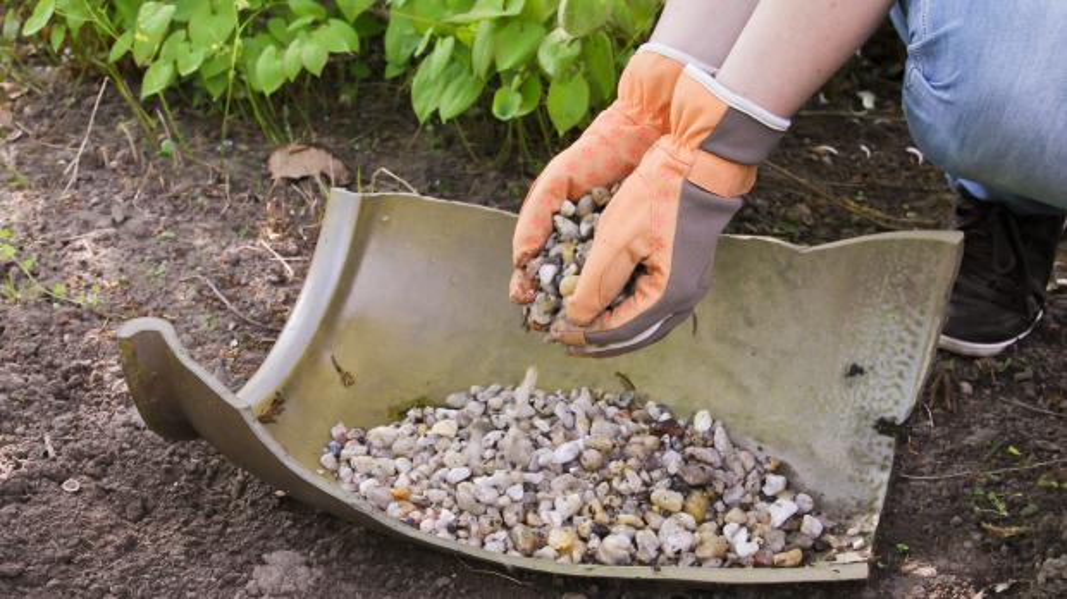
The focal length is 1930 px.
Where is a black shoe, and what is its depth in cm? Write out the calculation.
Position in the image: (999, 277)
Opposite edges: (976, 355), (1016, 214)
Apparent span = √((1016 − 976)² + (355 − 214)²) = 147 px
Real span ≈ 11.6 cm
Depth = focal length × real span ÷ apparent span = 1930 × 11.6 ÷ 147 = 152.3 cm
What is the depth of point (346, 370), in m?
1.448
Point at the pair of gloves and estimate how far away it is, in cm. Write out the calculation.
Position in the image: (651, 203)
Opposite edges: (572, 351), (709, 73)
Apparent span = √((709 − 572)² + (351 − 73)²) = 310 px
Real span ≈ 20.7 cm
Depth = focal length × real span ÷ apparent span = 1930 × 20.7 ÷ 310 = 128.9 cm
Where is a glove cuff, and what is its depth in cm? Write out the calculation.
Position in the image: (739, 124)
Opposite edges: (687, 66), (766, 155)
Apparent span = √((766 − 687)² + (155 − 66)²) = 119 px
Real span ≈ 7.8 cm
Depth = focal length × real span ÷ apparent span = 1930 × 7.8 ÷ 119 = 126.5 cm
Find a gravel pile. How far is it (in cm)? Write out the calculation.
Position in the image: (579, 479)
Opposite edges: (327, 448), (826, 524)
Apparent span = √((826 − 327)² + (524 − 448)²) = 505 px
Real span ≈ 36.3 cm
Depth = focal length × real span ÷ apparent span = 1930 × 36.3 ÷ 505 = 138.7 cm
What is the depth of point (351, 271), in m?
1.476
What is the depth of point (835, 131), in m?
1.834
